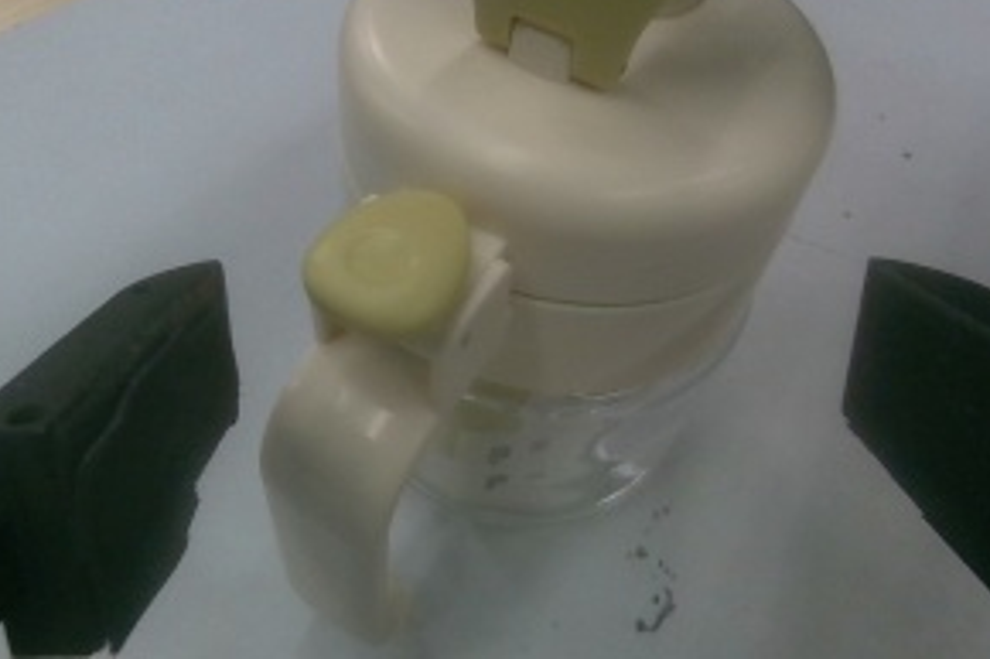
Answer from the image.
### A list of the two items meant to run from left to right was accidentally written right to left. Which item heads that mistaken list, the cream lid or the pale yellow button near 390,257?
the cream lid

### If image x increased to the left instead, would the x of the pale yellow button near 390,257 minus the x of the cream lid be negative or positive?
positive

